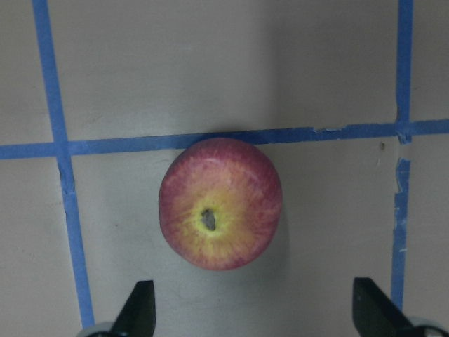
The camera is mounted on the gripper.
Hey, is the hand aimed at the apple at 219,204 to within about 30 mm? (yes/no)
no
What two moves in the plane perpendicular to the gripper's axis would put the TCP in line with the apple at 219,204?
left by 1.6 cm; up by 3.7 cm
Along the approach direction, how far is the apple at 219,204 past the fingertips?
about 1.9 cm
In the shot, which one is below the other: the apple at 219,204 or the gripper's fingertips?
the gripper's fingertips
